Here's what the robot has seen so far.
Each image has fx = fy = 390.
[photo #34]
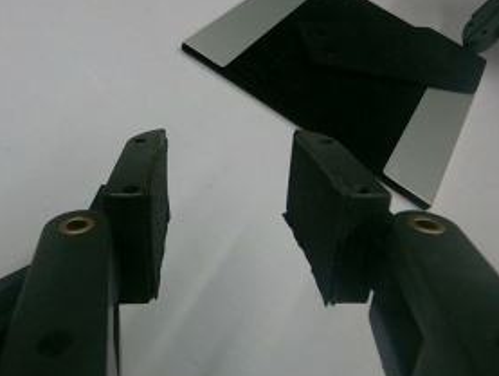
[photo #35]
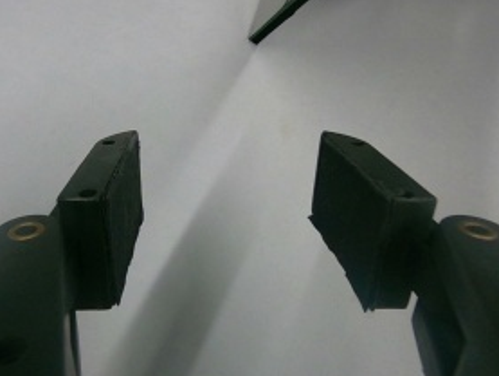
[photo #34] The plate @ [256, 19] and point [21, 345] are 257mm apart.
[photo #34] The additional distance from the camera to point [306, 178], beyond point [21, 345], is 52mm.
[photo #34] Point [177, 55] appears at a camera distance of 224mm.
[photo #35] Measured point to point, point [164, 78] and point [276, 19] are 69mm apart.
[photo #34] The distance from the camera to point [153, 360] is 132mm.
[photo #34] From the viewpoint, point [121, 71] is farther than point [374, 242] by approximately 117mm.
